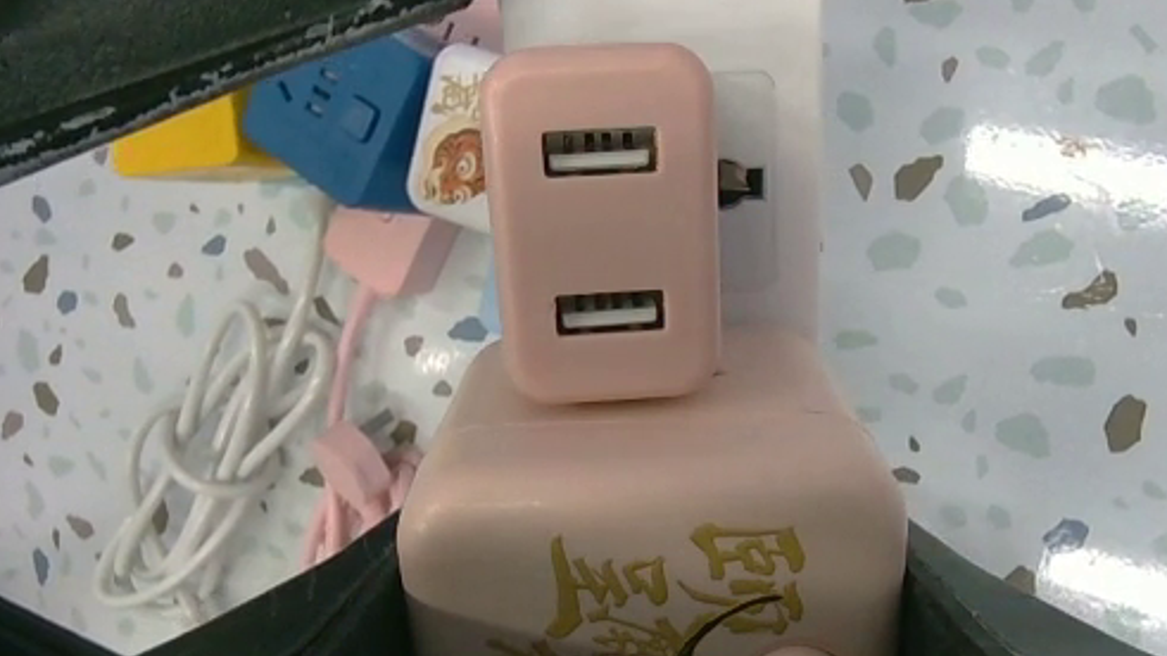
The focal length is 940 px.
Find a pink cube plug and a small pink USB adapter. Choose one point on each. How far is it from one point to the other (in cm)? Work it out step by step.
Pink cube plug: at (659, 602), depth ≈ 10.3 cm
Small pink USB adapter: at (602, 219), depth ≈ 10.5 cm
Gap in the image plane ≈ 4.3 cm
Depth gap = 10.5 - 10.3 = 0.2 cm
Total distance = √(gap in the image plane² + depth gap²) = √(4.3² + 0.2²) = 4.3 cm
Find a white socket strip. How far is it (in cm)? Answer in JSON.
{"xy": [766, 29], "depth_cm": 13.8}
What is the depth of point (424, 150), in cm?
30.9
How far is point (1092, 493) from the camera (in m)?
0.332
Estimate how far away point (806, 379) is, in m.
0.124
